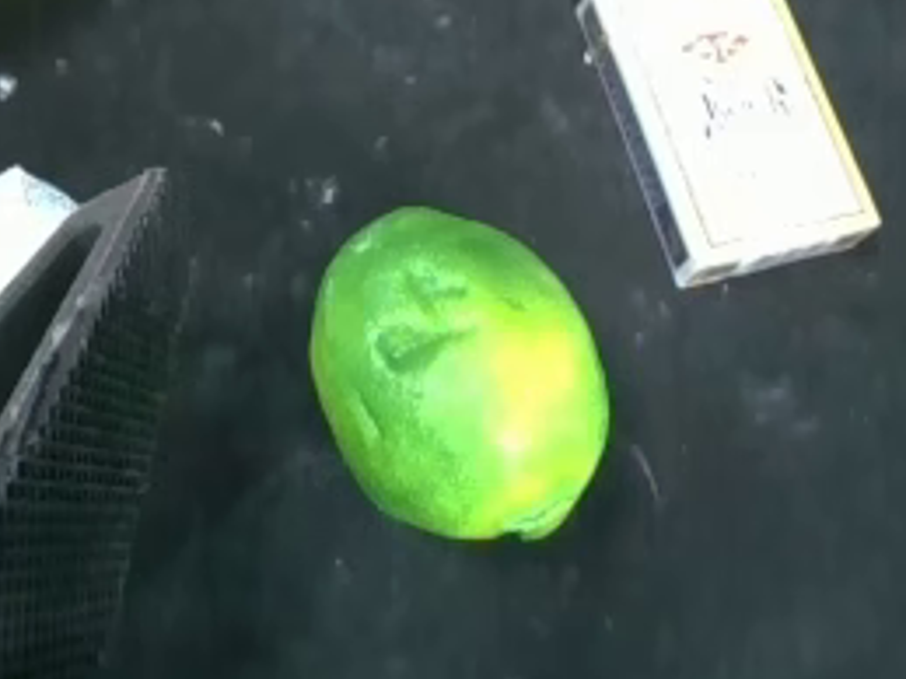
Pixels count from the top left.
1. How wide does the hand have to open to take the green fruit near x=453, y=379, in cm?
roughly 6.6 centimeters
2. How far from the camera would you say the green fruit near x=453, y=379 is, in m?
roughly 0.241 meters
